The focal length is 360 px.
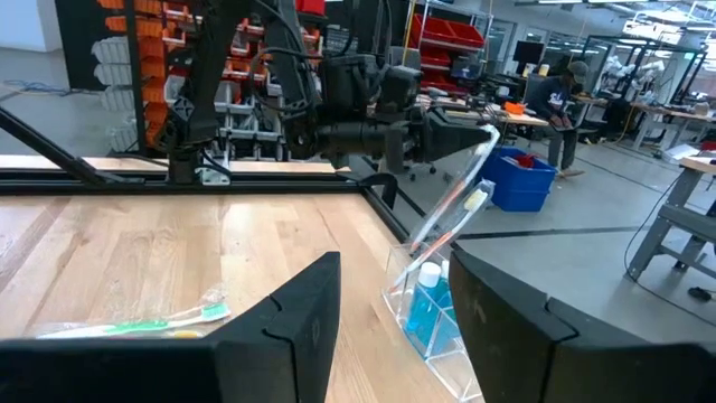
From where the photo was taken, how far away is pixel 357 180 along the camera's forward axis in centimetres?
81.6

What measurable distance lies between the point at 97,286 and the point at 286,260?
0.239 meters

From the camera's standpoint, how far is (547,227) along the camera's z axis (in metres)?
2.880

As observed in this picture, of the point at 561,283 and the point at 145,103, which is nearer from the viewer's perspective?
the point at 561,283

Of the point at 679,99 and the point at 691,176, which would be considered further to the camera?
the point at 679,99

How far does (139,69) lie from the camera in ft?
7.568

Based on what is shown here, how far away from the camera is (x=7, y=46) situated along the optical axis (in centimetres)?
433.5

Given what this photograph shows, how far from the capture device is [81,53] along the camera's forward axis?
3.518 metres

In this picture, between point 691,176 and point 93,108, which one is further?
point 93,108

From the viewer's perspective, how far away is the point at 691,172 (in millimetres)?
2055

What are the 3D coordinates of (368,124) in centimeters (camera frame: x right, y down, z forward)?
(1.1, -10.1, 46.0)

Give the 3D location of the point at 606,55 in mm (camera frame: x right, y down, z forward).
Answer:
(3525, -2116, 5093)

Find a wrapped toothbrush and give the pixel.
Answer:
(450,215)

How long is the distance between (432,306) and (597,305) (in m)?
2.111

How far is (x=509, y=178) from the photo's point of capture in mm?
2978

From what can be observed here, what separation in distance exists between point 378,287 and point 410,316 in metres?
0.095

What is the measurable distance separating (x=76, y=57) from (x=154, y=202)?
404.2 centimetres

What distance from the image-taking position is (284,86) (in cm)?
49.8
